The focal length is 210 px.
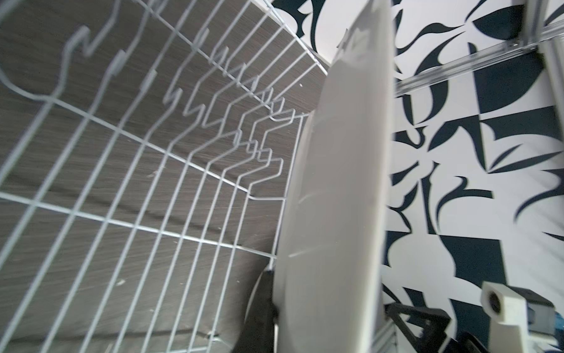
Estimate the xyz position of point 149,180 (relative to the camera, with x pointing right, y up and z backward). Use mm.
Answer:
(-158, -4, -252)

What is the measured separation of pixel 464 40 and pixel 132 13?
77.3 cm

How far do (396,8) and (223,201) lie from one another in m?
0.556

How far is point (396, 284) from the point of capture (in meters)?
0.706

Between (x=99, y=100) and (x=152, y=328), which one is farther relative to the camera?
(x=152, y=328)

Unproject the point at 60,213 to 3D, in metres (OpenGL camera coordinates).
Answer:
(-0.208, -0.032, -0.200)

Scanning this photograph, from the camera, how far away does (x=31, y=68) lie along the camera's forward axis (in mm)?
191

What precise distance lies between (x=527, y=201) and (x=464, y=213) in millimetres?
129

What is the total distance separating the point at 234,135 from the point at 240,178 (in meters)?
0.066

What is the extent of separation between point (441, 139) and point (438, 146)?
0.022 meters

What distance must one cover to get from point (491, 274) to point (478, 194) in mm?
199

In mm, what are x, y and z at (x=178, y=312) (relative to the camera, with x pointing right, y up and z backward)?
(-127, -155, -267)

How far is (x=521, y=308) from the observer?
21.6 centimetres

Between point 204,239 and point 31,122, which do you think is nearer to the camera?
point 31,122

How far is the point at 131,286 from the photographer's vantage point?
23.5 centimetres

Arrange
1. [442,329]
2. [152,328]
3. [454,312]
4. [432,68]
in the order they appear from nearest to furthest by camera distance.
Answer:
[152,328] < [442,329] < [454,312] < [432,68]

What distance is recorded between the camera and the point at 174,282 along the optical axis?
266 mm

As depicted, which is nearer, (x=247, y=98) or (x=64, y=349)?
(x=64, y=349)

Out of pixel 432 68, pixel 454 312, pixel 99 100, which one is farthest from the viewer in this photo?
pixel 432 68

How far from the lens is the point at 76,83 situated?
0.212 meters

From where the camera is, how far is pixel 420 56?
62.4cm

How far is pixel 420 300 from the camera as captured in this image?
66.5 centimetres

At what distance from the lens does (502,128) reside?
58.0 cm
